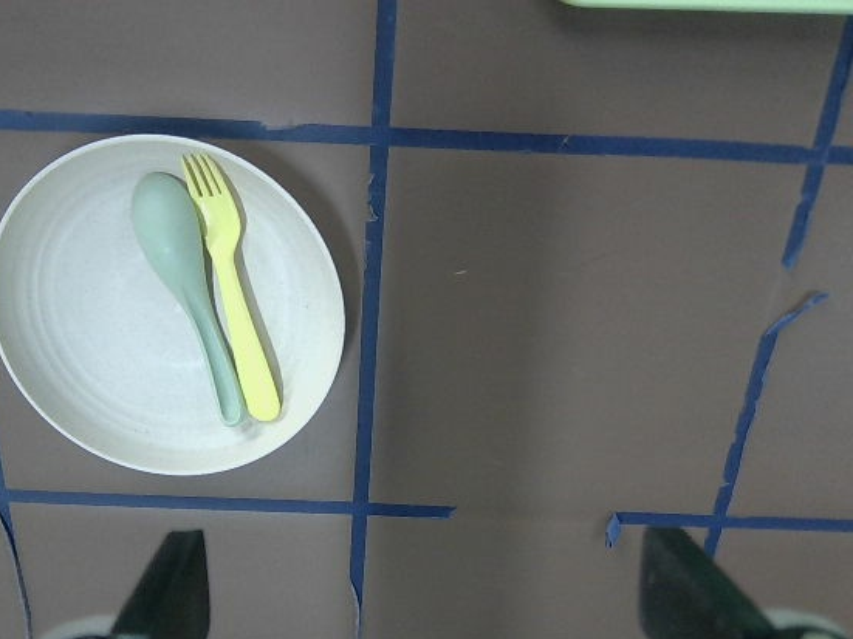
Operator: Is the plate seen at (81, 325) to the left of the fingers?
Robot: yes
Operator: The spoon seen at (189, 271) needs to end up where the plate seen at (81, 325) is; how far left/right, up/down and forward/back should it go by the camera's axes?
Robot: left: 2.8 inches, down: 1.1 inches and forward: 1.1 inches
Operator: To place the fork seen at (236, 302) at the plate seen at (81, 325), which direction across the image would it travel, left or right?
Robot: left
